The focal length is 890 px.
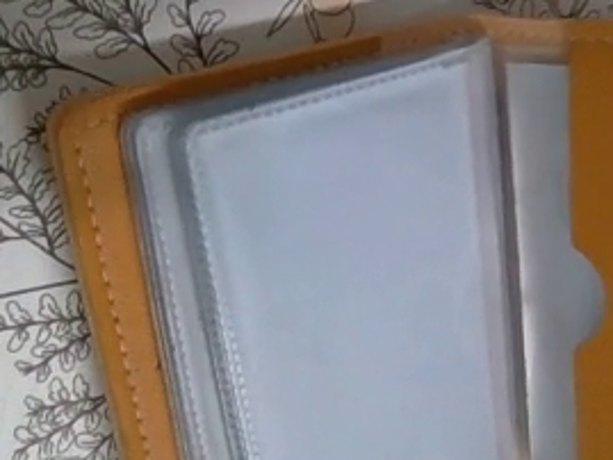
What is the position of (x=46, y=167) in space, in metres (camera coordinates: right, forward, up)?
(-0.037, 0.134, 0.009)

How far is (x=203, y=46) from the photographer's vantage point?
0.141 metres

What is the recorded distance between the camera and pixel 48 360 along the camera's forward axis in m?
0.142

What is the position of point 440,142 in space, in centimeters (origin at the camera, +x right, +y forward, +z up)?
(2.4, 15.3, 1.5)

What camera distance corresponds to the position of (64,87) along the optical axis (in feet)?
0.435

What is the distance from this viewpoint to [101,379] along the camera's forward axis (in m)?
0.146

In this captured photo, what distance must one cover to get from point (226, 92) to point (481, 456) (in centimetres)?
9.0

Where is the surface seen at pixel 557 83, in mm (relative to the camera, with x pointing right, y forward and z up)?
(44, 152, 26)

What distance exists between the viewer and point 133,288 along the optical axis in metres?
0.138

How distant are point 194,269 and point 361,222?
0.029 meters

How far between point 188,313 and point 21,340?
2.5 centimetres

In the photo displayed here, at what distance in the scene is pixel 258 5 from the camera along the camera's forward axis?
0.473 feet

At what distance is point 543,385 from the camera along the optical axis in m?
0.176

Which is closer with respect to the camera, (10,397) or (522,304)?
(10,397)

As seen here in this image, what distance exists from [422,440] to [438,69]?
68mm

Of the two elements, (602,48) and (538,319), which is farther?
(538,319)

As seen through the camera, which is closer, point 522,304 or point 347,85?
point 347,85

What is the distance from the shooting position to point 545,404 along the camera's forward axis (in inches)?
6.99

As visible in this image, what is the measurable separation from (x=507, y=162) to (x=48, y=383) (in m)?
0.086

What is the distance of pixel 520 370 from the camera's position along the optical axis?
6.98 inches

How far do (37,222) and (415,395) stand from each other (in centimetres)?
7.2
